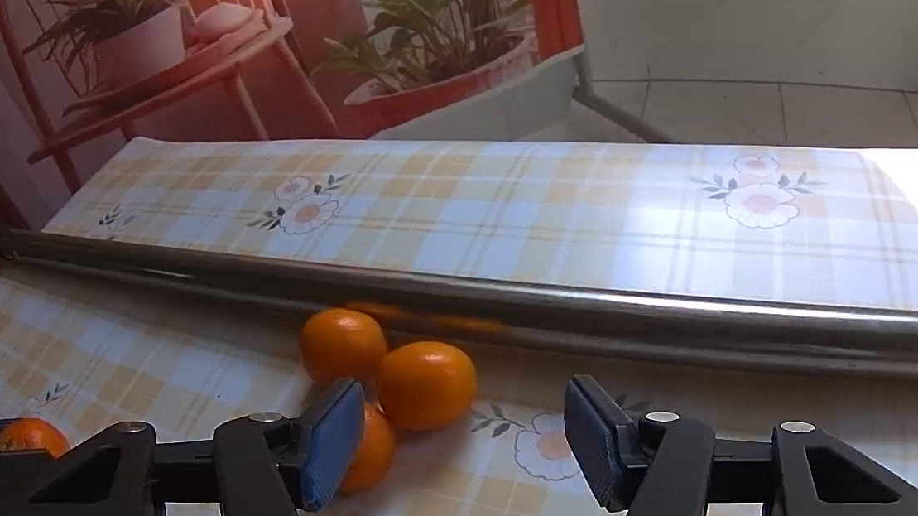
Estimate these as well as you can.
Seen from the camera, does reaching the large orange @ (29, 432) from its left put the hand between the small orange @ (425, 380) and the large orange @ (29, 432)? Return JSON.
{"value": "no"}
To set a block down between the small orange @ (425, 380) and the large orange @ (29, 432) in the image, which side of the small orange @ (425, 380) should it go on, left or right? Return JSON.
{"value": "left"}
